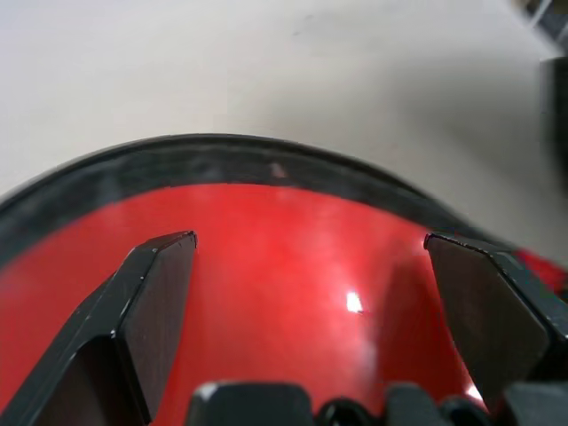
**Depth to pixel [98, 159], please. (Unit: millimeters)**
123

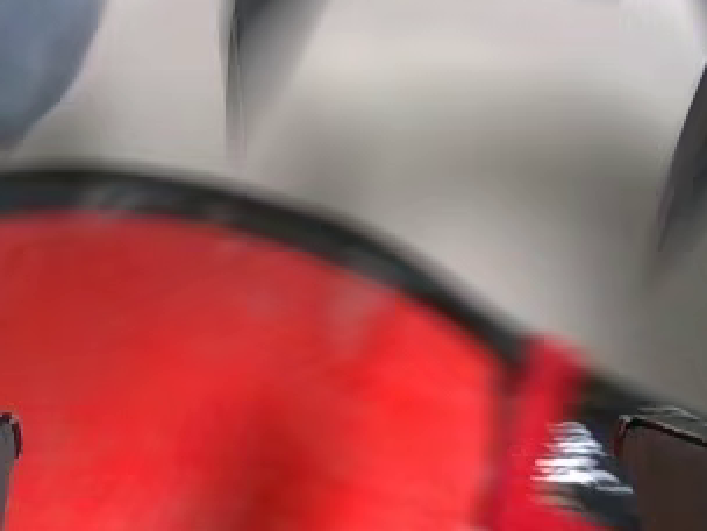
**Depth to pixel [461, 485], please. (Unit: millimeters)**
193

